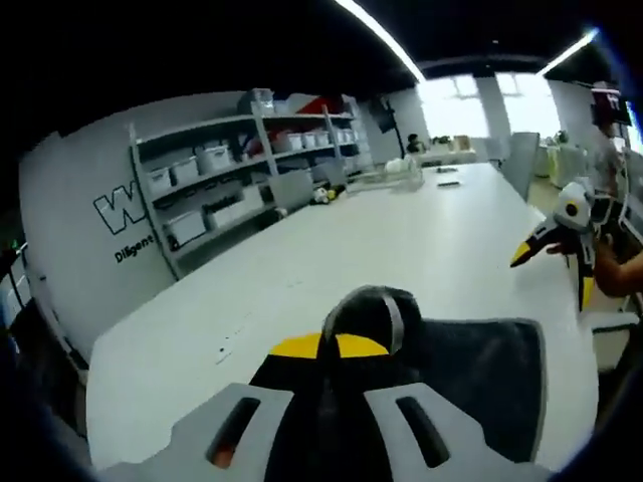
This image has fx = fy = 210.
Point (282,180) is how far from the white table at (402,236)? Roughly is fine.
2.0 metres.
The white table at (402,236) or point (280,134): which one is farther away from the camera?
Point (280,134).
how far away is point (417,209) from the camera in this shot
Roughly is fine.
0.7 metres.
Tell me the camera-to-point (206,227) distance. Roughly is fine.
2.3 metres.
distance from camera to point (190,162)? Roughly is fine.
1.8 metres.
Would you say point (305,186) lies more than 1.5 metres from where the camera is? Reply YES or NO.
YES.
